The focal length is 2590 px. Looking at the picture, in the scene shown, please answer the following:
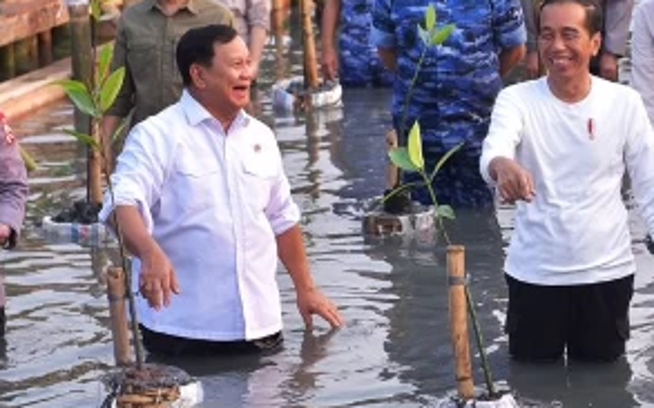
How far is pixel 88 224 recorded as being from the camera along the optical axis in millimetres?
12316

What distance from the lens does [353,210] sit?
1287 cm

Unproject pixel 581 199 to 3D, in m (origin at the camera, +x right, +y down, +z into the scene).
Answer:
(0.88, -0.01, 8.93)

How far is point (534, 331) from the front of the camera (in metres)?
9.27

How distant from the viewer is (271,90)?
17.0 m

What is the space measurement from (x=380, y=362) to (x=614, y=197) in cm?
126

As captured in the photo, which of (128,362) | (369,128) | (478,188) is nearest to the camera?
(128,362)

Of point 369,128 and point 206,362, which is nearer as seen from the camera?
point 206,362

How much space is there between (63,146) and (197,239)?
6.16 meters

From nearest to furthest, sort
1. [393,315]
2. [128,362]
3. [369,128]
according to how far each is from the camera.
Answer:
[128,362], [393,315], [369,128]

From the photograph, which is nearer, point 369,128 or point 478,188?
point 478,188

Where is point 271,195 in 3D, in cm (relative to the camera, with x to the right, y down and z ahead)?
(-20, -3, 935)

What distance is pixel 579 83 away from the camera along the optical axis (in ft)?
29.2

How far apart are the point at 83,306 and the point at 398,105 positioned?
210 centimetres

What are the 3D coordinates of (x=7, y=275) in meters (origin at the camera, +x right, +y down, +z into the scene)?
(-1.42, 0.32, 11.65)

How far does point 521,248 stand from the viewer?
9.06 metres

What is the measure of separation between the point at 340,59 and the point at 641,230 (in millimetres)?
4939

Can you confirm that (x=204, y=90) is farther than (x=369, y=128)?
No

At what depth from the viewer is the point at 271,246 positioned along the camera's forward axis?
9.34m

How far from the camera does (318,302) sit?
375 inches

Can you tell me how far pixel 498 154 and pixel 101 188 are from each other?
4406mm

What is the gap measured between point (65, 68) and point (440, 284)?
23.9 ft

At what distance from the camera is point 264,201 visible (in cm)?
931
